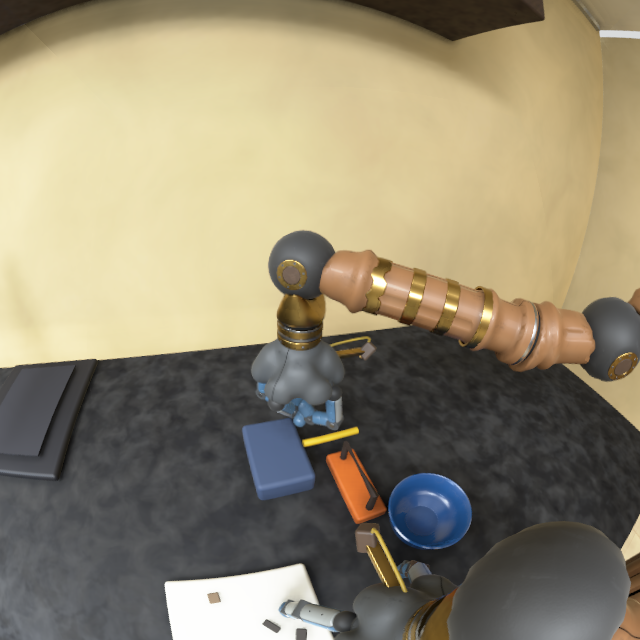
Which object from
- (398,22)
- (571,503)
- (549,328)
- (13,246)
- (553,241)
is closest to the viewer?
(549,328)

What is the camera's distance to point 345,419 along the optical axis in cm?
55.4

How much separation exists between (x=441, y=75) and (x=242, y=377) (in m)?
1.08

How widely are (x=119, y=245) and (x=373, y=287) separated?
2.313 ft

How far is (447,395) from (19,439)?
929 mm

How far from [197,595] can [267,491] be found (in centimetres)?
18.6

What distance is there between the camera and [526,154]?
0.91 m

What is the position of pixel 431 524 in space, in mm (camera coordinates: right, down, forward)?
(168, 307, 351)

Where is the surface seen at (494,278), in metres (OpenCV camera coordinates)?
(0.792, -0.188, 1.182)

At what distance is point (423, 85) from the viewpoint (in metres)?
0.68

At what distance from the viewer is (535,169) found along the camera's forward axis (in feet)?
3.17

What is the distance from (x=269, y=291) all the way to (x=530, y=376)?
813 millimetres

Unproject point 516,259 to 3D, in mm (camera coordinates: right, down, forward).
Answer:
(934, -287, 1180)

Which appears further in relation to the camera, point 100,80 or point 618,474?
point 100,80

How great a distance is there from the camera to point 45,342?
2.196ft

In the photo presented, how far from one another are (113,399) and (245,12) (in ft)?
3.24

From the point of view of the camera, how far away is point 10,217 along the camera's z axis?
0.47 metres

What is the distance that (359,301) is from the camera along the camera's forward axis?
309 mm

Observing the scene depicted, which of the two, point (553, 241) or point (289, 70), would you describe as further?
point (553, 241)

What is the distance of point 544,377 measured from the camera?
0.69 meters

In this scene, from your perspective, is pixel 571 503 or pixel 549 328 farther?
pixel 571 503

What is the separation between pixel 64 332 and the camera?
2.250 ft

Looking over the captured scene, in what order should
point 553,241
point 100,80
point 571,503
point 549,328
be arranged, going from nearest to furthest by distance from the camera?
point 549,328
point 571,503
point 100,80
point 553,241
